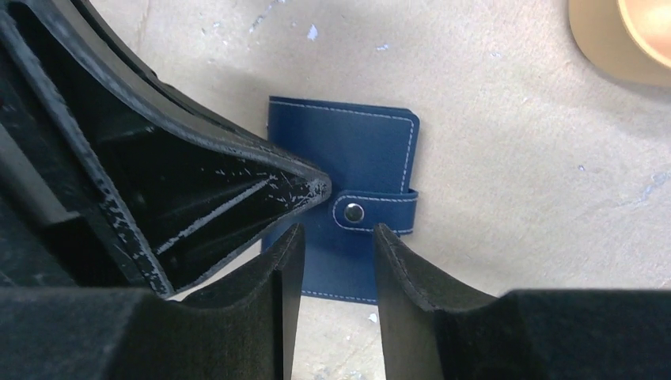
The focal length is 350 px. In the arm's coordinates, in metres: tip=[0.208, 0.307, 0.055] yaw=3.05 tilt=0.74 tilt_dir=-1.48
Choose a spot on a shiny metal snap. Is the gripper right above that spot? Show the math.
Shiny metal snap: at (353, 210)
Spot straight below the gripper: (346, 218)
Error right in the picture ≈ 0.004 m
Error up in the picture ≈ 0.003 m
Picture right, in the arm's axes = (cos(yaw), sin(yaw)) = (cos(3.05), sin(3.05)) = (-0.996, 0.091)
Picture up, in the arm's axes = (-sin(yaw), cos(yaw)) = (-0.091, -0.996)
Move = error right × picture right + error up × picture up = 0.004 × (-0.996, 0.091) + 0.003 × (-0.091, -0.996) = (-0.004, -0.003) m
Goal = tip + move = (0.208, 0.307) + (-0.004, -0.003) = (0.204, 0.304) m
Distance to move = √((-0.004)² + (-0.003)²) = 0.005 m
Lined up (within 0.02 m)? 0.005 < 0.02, so yes
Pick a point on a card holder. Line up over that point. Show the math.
Card holder: at (355, 138)
Spot straight below the gripper: (346, 218)
Error right in the picture ≈ 0.003 m
Error up in the picture ≈ 0.038 m
Picture right, in the arm's axes = (cos(yaw), sin(yaw)) = (cos(3.05), sin(3.05)) = (-0.996, 0.091)
Picture up, in the arm's axes = (-sin(yaw), cos(yaw)) = (-0.091, -0.996)
Move = error right × picture right + error up × picture up = 0.003 × (-0.996, 0.091) + 0.038 × (-0.091, -0.996) = (-0.006, -0.038) m
Goal = tip + move = (0.208, 0.307) + (-0.006, -0.038) = (0.202, 0.269) m
Distance to move = √((-0.006)² + (-0.038)²) = 0.038 m
Already lined up (within 0.02 m)? 0.038 ≥ 0.02, so no
